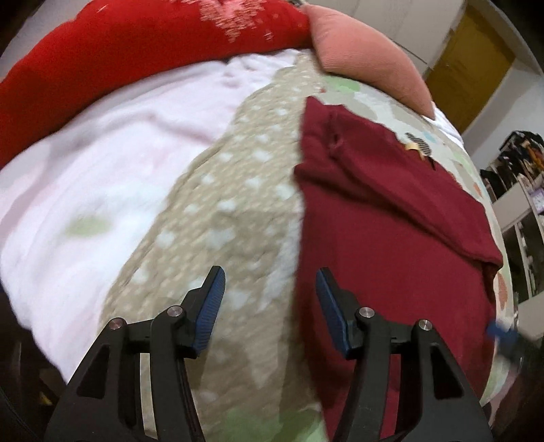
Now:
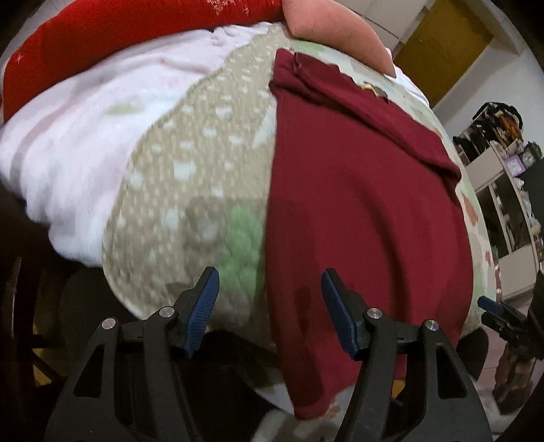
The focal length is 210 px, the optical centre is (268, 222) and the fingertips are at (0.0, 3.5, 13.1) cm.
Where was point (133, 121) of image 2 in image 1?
[97, 256]
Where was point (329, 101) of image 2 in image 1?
[376, 196]
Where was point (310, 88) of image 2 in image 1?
[352, 179]
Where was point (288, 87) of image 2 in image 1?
[321, 181]
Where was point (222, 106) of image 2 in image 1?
[219, 226]
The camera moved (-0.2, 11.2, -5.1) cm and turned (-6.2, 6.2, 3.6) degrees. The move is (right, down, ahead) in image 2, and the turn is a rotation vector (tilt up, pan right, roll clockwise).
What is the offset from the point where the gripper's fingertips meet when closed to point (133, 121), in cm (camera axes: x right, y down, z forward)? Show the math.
Match in image 1: (97, 256)
Lens distortion: too large to triangulate
Depth by eye ~ 14.6 cm
Right of the camera ~ -12.3 cm
Down from the camera ~ -9.2 cm
From the fingertips = (right, down, depth) - fingertips = (-12.3, -9.2, 14.6) - (0.0, 3.5, 13.1) = (-12.3, -12.7, 1.5) cm
Between the fingers? no
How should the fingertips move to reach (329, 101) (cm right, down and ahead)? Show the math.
Match in image 1: (376, 196)
Lens distortion: too large to triangulate
Depth by eye ~ 23.6 cm
Right of the camera ~ 8.1 cm
Down from the camera ~ -16.0 cm
From the fingertips = (right, down, depth) - fingertips = (8.1, -16.0, 23.6) - (0.0, 3.5, 13.1) = (8.1, -19.5, 10.5) cm
Between the fingers? no
